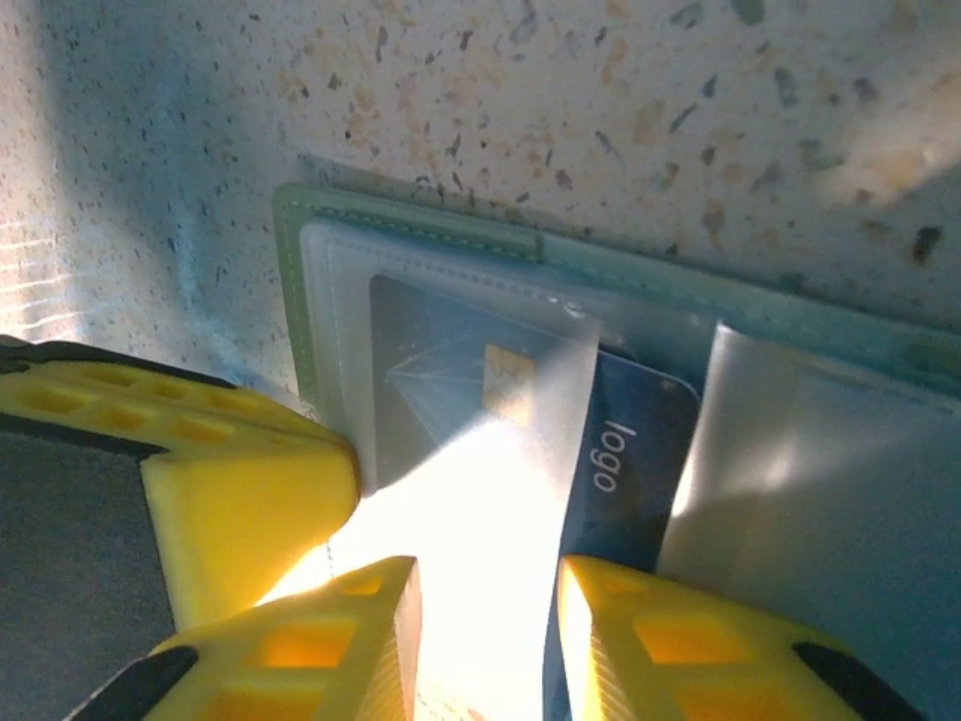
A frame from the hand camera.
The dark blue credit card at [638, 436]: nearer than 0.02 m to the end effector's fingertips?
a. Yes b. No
b
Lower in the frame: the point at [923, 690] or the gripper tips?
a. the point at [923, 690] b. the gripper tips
a
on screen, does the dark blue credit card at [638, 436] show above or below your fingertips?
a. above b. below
a
